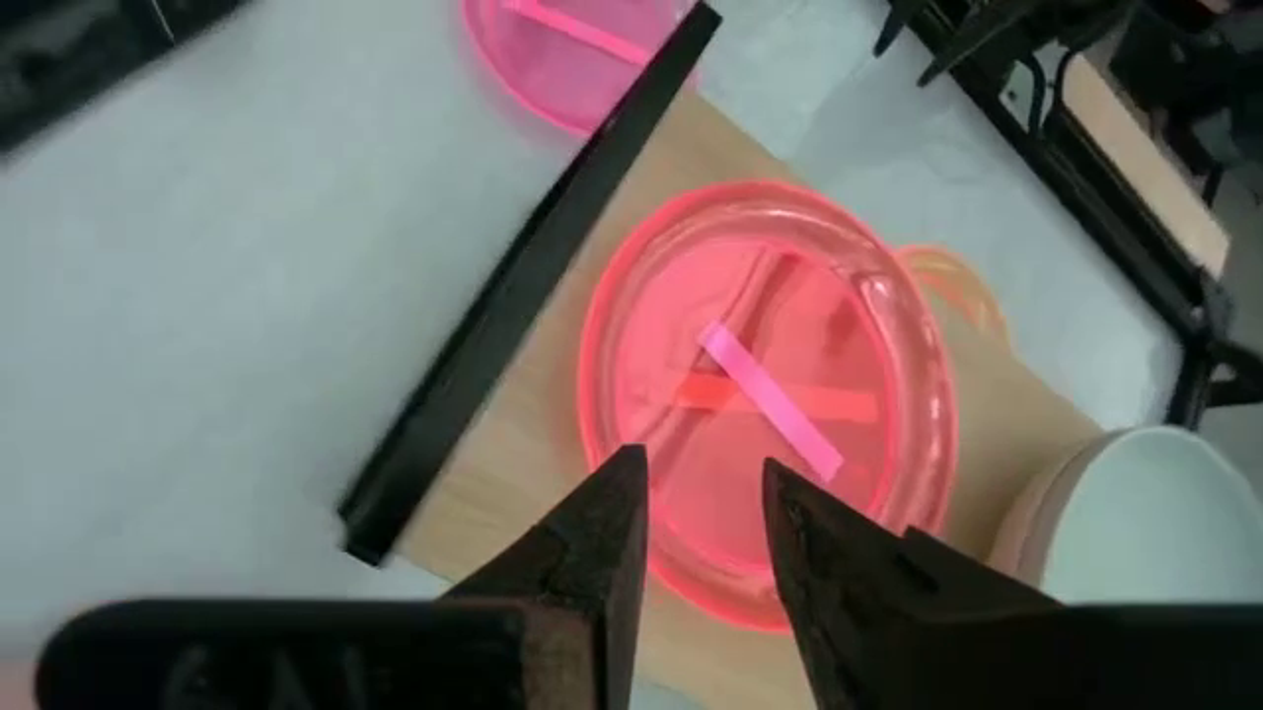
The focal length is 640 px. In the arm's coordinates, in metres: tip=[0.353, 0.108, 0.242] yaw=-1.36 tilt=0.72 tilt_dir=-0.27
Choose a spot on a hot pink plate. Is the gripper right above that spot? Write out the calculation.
Hot pink plate: at (760, 348)
Going straight down, the gripper lands at: (476, 507)
Gap right in the image ~ 0.078 m
Gap up in the image ~ 0.055 m
Image right, in the arm's axes = (cos(yaw), sin(yaw)) = (cos(-1.36), sin(-1.36)) = (0.209, -0.978)
Image up, in the arm's axes = (-sin(yaw), cos(yaw)) = (0.978, 0.209)
Move = gap right * image right + gap up * image up = 0.078 * (0.209, -0.978) + 0.055 * (0.978, 0.209) = (0.070, -0.065) m
New position = tip + move = (0.353, 0.108) + (0.070, -0.065) = (0.423, 0.043) m
Length of the move = sqrt(0.070**2 + (-0.065)**2) = 0.096 m
Lined up (within 0.02 m)? 0.096 >= 0.02, so no
